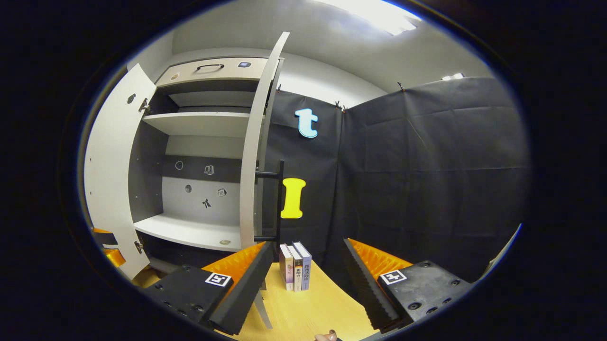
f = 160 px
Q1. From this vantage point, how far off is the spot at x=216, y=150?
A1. 0.574m

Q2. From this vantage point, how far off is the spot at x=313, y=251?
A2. 1.091m

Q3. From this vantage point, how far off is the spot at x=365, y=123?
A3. 1.012m

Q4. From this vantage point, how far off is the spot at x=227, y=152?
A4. 0.591m

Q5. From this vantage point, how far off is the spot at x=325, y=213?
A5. 1.142m

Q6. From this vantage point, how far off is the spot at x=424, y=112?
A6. 0.607m

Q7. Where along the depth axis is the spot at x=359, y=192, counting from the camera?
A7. 0.977m

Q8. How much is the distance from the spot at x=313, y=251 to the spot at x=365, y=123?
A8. 1.219m

